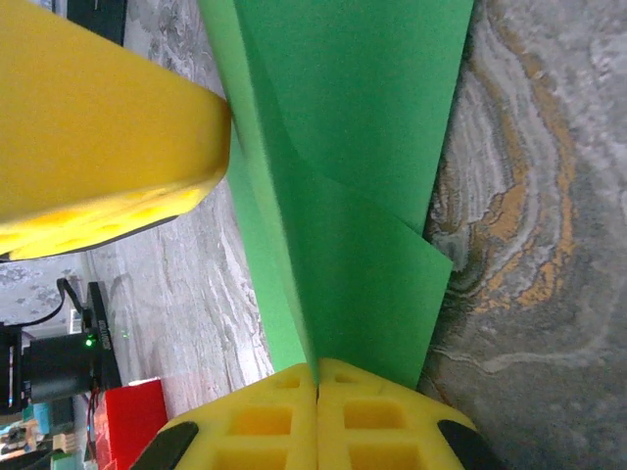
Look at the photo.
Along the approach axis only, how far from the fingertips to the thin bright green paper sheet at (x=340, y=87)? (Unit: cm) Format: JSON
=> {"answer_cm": 2.4}
